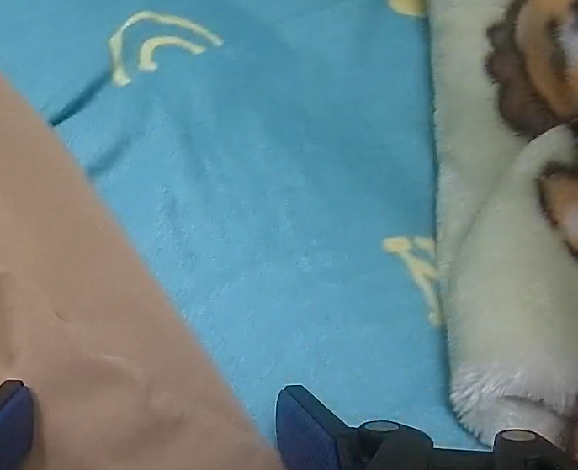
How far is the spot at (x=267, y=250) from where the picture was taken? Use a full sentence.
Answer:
The camera sees the spot at (x=267, y=250) at a depth of 23.2 cm.
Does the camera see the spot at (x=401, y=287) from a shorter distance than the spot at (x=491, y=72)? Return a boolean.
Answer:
true
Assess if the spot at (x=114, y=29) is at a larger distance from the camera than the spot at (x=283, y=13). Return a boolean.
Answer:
false
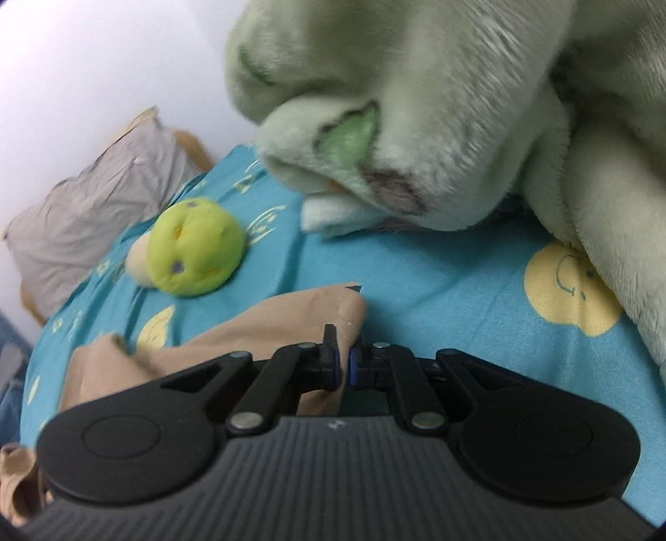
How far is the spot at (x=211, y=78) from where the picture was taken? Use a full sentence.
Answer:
The camera sees the spot at (x=211, y=78) at a depth of 97.2 cm.
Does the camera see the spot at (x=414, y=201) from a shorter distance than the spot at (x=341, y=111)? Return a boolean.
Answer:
true
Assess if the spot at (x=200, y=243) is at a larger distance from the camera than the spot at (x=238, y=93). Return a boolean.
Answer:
true
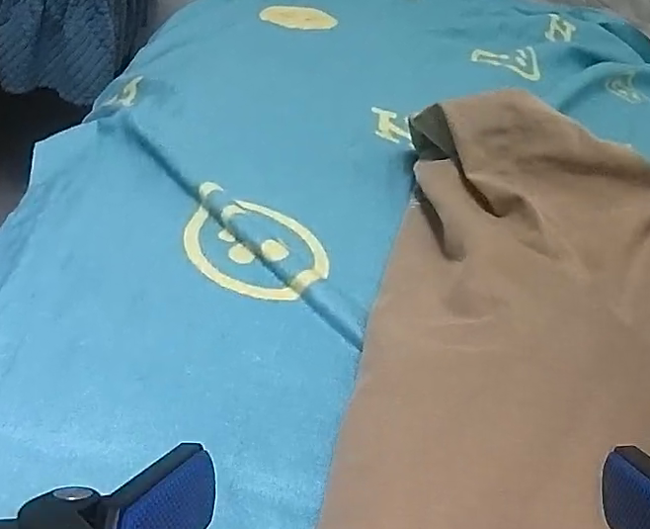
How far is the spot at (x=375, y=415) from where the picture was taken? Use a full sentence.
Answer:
The camera sees the spot at (x=375, y=415) at a depth of 24.5 cm.
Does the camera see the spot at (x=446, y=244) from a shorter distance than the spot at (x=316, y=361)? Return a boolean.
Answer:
false
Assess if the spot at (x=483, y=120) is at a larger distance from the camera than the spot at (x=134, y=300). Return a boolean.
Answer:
true
